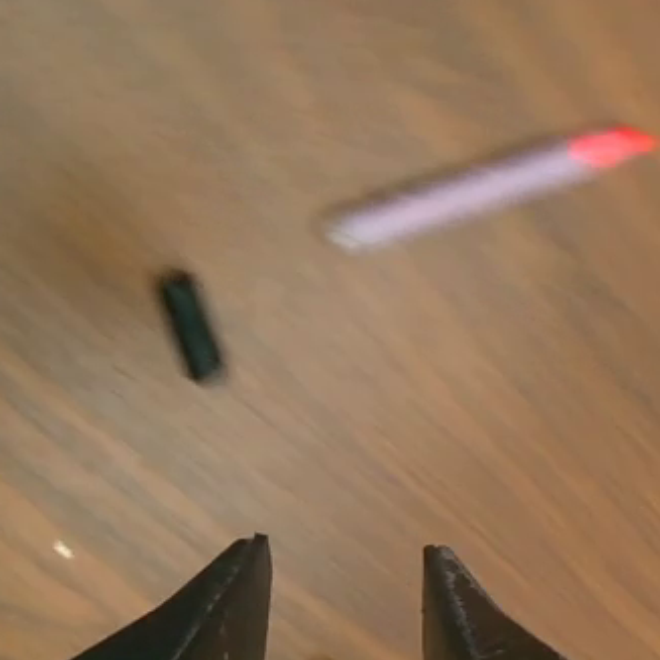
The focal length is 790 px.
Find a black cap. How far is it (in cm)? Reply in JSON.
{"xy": [192, 323], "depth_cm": 22.6}
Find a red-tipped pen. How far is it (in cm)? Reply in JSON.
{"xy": [485, 184], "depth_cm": 23.6}
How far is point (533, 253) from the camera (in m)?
0.258
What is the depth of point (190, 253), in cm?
22.5
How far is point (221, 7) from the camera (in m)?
0.205
